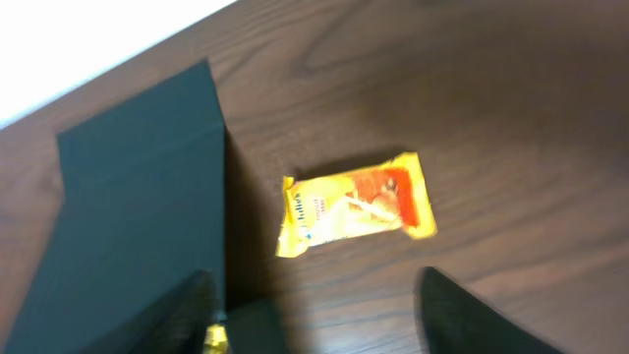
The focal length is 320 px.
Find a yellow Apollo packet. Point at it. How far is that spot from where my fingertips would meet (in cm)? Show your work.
Where the fingertips would meet: at (311, 292), depth ≈ 9.5 cm
Yellow Apollo packet: at (368, 201), depth ≈ 23.9 cm
Ahead = object depth − fingertip depth = 23.9 − 9.5 = 14.4 cm
Right of the fingertips ≈ 4.2 cm
Down from the fingertips ≈ -1.6 cm
Straight-line distance = √(ahead² + right² + down²) = √(14.4² + 4.2² + (-1.6)²) = 15.1 cm
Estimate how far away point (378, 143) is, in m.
0.276
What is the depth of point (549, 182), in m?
0.240
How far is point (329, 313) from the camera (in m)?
0.260
